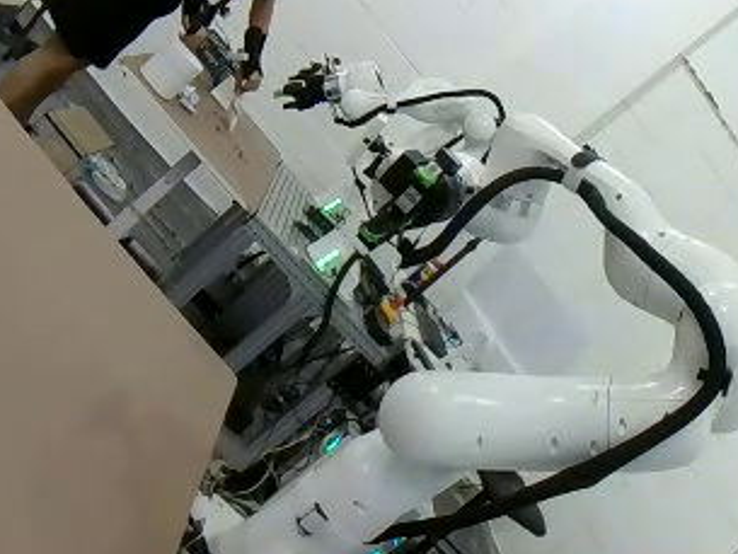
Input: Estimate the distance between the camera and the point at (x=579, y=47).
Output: Around 4.03m.
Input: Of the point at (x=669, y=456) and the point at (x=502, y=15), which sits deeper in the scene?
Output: My answer is the point at (x=502, y=15).
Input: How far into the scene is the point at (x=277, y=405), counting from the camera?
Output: Its depth is about 2.83m.
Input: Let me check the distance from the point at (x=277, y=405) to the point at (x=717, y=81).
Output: Best guess: 2.73m.
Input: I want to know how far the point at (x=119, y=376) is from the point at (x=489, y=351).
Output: Looks like 2.03m.
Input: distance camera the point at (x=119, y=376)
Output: It's 0.89m away.
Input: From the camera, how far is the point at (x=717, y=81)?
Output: The point at (x=717, y=81) sits about 4.03m away.
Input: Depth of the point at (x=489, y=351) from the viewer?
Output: Approximately 2.81m.
